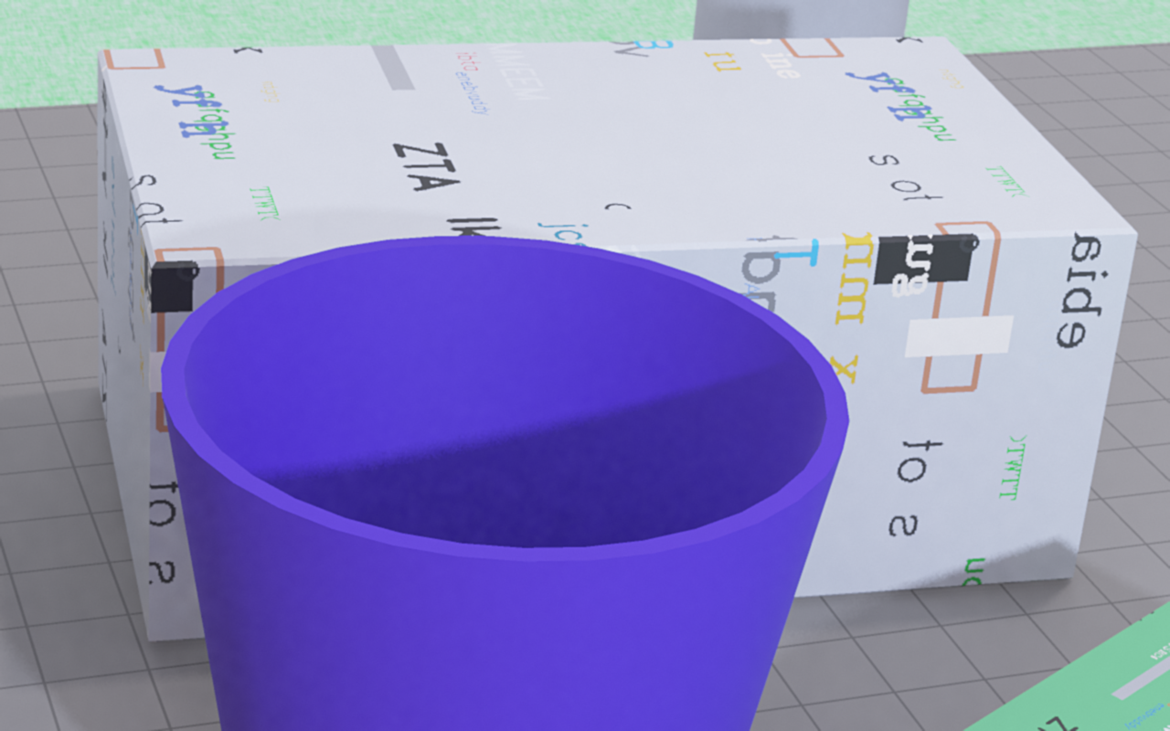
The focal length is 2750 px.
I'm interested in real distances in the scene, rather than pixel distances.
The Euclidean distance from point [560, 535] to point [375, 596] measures 3.4 inches.
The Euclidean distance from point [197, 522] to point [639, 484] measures 3.2 inches.
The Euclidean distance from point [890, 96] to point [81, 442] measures 6.4 inches.
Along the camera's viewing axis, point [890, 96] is 20.0 inches out.
